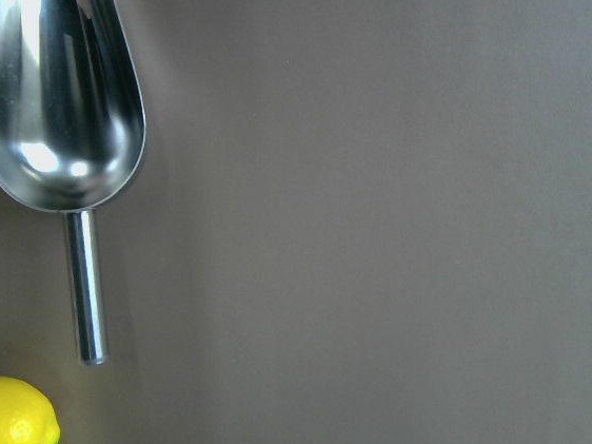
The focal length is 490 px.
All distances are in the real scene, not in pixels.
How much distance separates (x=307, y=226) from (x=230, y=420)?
164mm

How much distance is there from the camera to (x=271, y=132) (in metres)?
0.325

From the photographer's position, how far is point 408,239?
0.344m

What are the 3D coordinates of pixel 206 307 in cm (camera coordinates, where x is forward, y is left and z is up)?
(35.5, 6.5, -6.2)

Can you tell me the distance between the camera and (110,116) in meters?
0.299

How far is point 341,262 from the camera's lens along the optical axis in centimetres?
34.7

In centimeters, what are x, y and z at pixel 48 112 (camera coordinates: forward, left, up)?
(29.8, 15.2, 6.7)

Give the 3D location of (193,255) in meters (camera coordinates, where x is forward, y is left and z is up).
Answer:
(0.346, 0.073, -0.024)

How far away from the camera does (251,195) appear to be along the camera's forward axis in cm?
33.5

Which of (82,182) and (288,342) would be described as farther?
(288,342)

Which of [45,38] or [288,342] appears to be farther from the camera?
[288,342]

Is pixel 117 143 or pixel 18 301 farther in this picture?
pixel 18 301

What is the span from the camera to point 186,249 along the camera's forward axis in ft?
1.131

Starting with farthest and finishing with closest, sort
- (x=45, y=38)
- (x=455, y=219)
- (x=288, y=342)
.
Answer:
(x=288, y=342), (x=455, y=219), (x=45, y=38)

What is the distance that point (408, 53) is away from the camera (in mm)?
313

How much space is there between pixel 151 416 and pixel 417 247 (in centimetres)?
23.8

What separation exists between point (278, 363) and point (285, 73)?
0.685 ft

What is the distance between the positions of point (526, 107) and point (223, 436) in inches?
12.80

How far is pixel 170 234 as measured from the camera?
0.342m

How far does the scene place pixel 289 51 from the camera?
12.31 inches

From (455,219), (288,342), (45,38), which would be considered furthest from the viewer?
(288,342)

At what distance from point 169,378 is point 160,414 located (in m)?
0.032

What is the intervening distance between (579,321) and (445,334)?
0.327 feet
